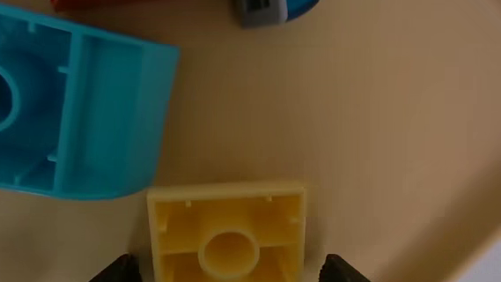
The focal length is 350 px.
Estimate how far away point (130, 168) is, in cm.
7.0
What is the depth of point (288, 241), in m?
0.08
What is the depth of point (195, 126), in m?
0.09
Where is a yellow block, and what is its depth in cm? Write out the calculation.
Location: (230, 278)
Edge pixels: (154, 269), (303, 269)
Apparent span = 303 - 154 = 149 px
True span ≈ 3.4 cm
Distance from the camera = focal length × true span / apparent span = 350 × 3.4 / 149 = 8.0 cm
